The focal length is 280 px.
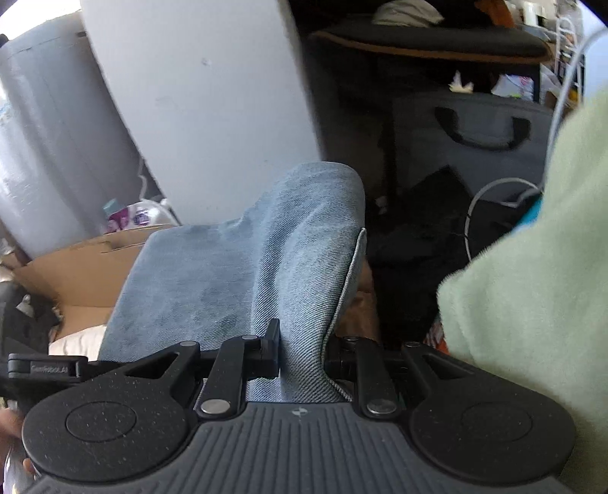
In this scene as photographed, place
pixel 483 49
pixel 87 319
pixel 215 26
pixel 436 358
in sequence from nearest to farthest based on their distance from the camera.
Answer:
pixel 436 358 → pixel 215 26 → pixel 483 49 → pixel 87 319

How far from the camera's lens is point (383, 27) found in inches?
12.70

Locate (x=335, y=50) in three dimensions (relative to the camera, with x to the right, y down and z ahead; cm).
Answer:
(5.1, -32.8, 36.4)

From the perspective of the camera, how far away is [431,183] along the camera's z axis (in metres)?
0.458

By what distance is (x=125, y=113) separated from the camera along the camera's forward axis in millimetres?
292

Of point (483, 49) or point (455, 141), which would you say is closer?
point (483, 49)

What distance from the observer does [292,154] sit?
34.3 centimetres

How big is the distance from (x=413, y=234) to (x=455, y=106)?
236mm

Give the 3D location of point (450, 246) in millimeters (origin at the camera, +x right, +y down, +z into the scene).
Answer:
(225, -15, 395)

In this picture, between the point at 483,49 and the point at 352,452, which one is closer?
the point at 352,452

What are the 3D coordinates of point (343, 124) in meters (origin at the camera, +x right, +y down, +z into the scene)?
(0.082, -0.270, 0.534)

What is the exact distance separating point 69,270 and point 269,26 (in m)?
0.722

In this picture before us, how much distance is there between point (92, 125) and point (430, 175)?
0.819 metres

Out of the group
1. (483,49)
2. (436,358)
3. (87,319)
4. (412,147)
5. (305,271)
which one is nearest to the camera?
(436,358)

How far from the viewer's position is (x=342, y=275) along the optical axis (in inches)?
4.53

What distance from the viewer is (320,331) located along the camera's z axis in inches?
4.09

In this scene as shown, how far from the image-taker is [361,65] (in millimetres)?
373

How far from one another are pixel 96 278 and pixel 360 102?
27.69 inches

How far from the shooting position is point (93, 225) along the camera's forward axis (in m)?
0.574

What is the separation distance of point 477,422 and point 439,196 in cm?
45.8

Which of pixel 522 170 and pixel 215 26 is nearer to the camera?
pixel 215 26

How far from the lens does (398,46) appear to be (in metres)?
0.313

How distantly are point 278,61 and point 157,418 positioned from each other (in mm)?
330
